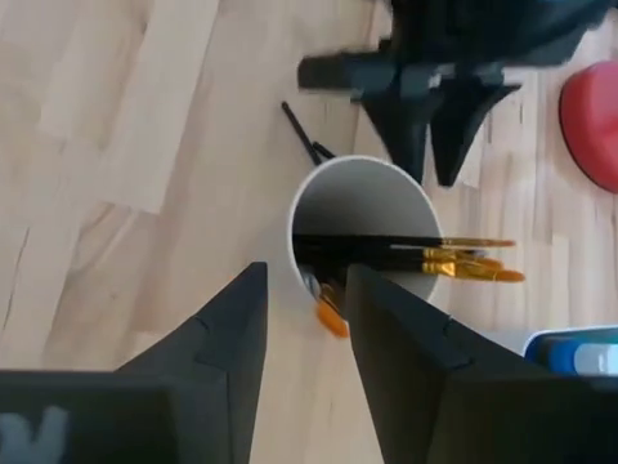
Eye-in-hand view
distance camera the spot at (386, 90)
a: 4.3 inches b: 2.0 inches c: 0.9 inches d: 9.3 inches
d
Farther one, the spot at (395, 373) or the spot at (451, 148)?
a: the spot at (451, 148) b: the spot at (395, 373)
a
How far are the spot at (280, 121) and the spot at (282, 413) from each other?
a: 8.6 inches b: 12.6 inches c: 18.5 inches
a
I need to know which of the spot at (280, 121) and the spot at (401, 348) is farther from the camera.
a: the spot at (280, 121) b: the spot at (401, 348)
a
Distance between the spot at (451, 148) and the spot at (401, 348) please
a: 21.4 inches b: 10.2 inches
b
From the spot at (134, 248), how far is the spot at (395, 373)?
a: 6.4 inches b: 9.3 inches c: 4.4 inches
b
